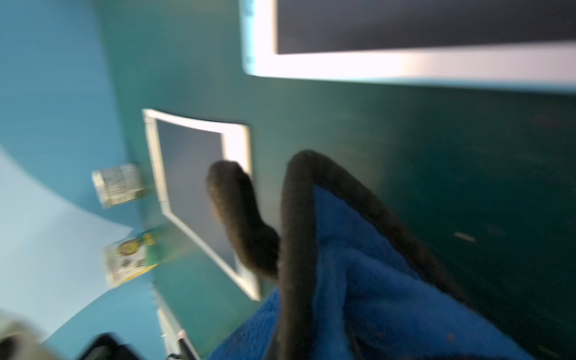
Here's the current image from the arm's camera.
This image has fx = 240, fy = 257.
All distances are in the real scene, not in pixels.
**How long would a straight line from the point at x=494, y=143 to the point at x=155, y=328 be?**
~890 millimeters

**Estimate how far the point at x=133, y=254 lies from the point at x=464, y=228 in the physical scene.**
~598 millimeters

**How much distance separates the camera from the point at x=211, y=5?**
~182 millimeters

**Give the depth of the point at x=255, y=69 relative to the camera.**
~160 millimeters

**Which is nearer to the camera, would you say: the point at x=155, y=328 or the point at x=464, y=228?**
the point at x=464, y=228

**Distance of the point at x=127, y=209 from the lens?**
~625 millimeters

**Work out how far the point at x=133, y=254 is from the camera's viewpoint.**
~531 millimeters

**Looking at this photo, what's the depth of the point at x=494, y=143?**
~76 millimeters

